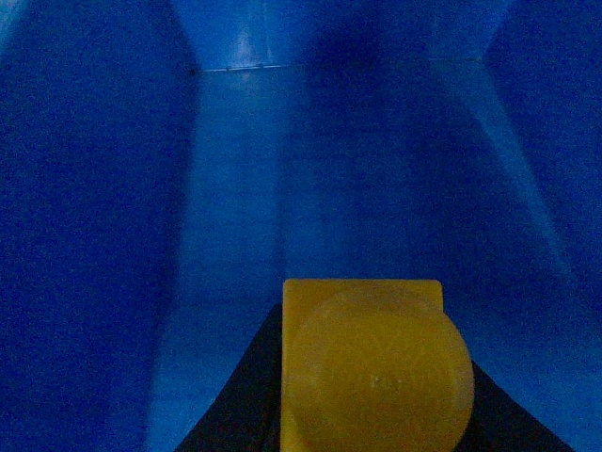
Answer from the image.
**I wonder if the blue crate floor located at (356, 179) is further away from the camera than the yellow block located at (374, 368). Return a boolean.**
true

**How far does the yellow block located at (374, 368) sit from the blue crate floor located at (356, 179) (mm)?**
Best guess: 272 millimetres.

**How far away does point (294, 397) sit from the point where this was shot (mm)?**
Estimated at 64 millimetres.

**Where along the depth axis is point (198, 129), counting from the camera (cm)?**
35.5 centimetres from the camera.

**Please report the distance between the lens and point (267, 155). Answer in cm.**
33.8 centimetres from the camera.

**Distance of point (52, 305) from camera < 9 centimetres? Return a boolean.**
false

